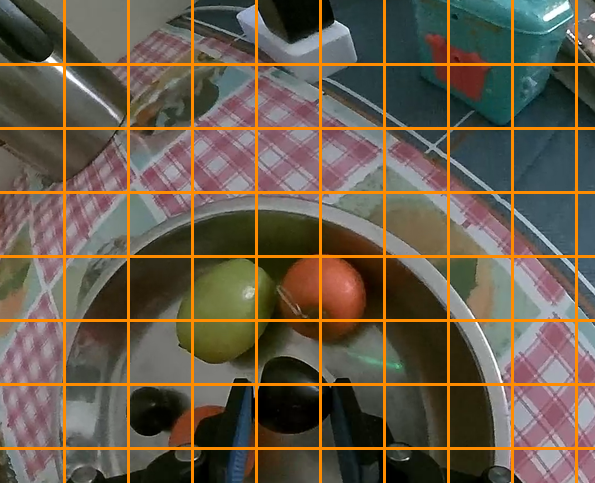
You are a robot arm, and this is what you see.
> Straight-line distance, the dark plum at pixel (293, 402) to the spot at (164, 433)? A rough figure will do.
approx 11 centimetres
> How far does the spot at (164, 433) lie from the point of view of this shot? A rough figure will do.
About 16 centimetres.
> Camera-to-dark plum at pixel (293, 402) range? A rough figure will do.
Somewhere near 11 centimetres.
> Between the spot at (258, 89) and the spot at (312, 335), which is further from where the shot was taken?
The spot at (258, 89).
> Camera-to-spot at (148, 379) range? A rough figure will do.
17 centimetres or so.
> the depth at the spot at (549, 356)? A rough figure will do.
Roughly 12 centimetres from the viewpoint.
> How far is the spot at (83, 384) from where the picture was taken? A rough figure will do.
The camera is 16 centimetres from the spot at (83, 384).
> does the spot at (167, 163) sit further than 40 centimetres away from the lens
No
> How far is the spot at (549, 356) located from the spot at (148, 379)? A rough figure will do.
I get 22 centimetres.
